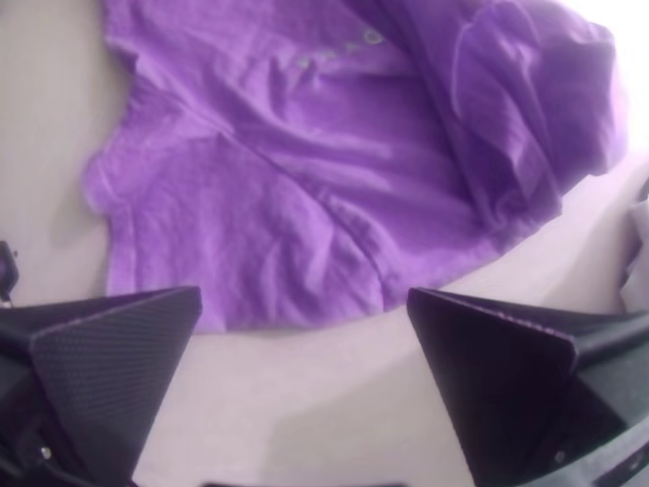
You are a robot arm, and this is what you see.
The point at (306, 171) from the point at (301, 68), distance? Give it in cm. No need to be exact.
7 cm
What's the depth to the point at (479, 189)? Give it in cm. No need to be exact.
18 cm
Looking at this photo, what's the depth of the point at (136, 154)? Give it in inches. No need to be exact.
8 in
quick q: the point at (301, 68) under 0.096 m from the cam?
no
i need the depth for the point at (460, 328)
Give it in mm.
78 mm
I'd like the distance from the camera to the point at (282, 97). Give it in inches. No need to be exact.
8 in
